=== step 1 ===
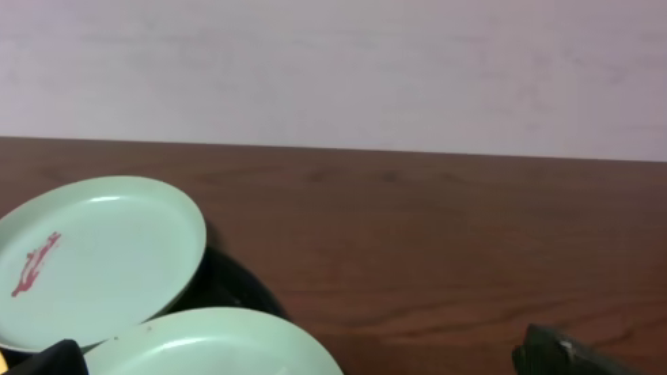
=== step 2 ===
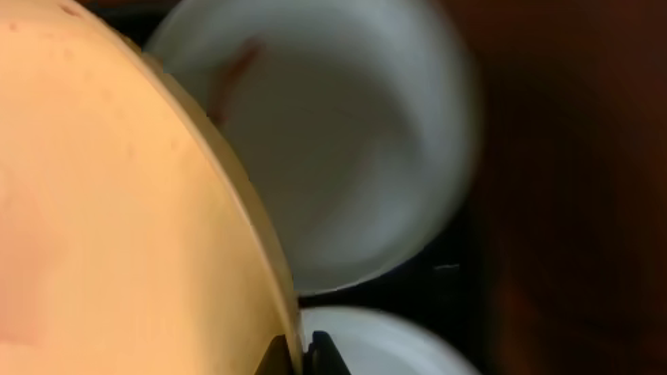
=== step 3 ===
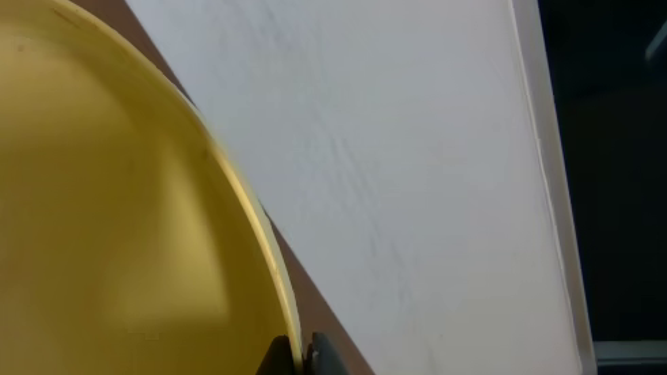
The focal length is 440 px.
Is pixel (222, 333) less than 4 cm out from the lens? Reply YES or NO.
NO

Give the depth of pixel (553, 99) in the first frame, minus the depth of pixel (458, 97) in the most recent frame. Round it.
14 cm

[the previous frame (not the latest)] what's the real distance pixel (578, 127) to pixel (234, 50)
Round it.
Around 22 cm

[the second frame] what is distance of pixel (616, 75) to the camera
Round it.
Around 30 cm

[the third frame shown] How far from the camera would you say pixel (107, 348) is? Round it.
Around 10 cm

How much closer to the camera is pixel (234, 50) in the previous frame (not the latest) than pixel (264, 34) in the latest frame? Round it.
20 cm

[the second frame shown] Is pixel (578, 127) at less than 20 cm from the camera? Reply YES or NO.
NO

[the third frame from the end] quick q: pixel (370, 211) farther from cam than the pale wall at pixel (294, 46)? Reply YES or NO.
NO

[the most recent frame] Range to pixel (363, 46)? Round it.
Around 44 cm

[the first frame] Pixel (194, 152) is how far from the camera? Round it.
Around 58 cm

